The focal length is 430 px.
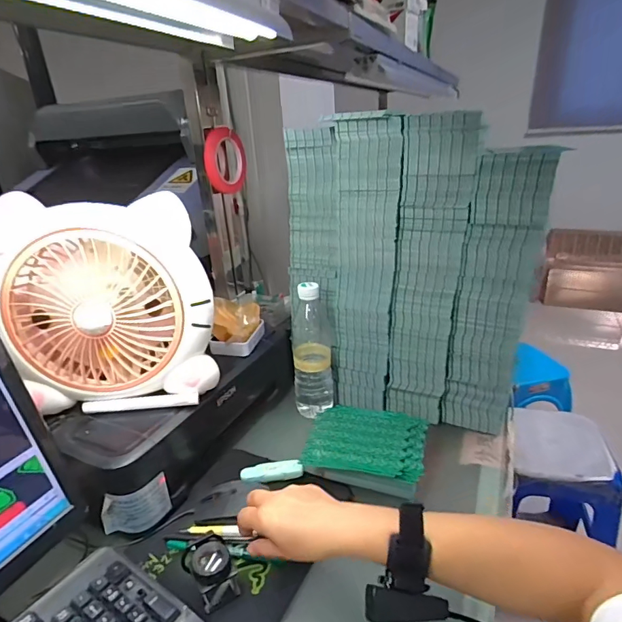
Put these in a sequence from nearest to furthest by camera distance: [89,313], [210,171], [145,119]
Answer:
[89,313], [210,171], [145,119]

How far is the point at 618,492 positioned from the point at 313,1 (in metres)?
1.08

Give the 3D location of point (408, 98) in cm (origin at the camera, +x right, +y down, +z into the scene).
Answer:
(36.8, -79.4, 171.6)

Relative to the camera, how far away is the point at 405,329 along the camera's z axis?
2.154 ft

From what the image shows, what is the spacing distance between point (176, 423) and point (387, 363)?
13.14 inches

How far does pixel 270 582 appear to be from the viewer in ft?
1.46

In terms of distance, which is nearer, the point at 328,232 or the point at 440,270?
the point at 440,270

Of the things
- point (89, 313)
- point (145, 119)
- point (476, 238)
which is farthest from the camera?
point (145, 119)

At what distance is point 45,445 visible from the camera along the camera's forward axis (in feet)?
1.42

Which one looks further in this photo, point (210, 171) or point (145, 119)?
point (145, 119)

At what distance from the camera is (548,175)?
52.0cm

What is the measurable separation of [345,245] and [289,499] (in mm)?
373

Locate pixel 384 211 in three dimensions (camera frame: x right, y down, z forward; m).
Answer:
(0.101, -0.134, 0.609)

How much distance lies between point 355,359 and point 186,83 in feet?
1.86

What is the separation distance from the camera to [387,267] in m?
0.63

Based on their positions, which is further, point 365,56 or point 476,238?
point 365,56

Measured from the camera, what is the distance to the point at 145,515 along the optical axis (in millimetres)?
497

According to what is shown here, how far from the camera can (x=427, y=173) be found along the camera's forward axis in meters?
0.57

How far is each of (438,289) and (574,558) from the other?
1.217ft

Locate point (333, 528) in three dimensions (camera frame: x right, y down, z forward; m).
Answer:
(0.021, 0.200, 0.381)

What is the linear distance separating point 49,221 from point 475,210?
1.666 ft

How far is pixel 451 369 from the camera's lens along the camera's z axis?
64.7cm

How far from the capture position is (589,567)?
31.6 cm
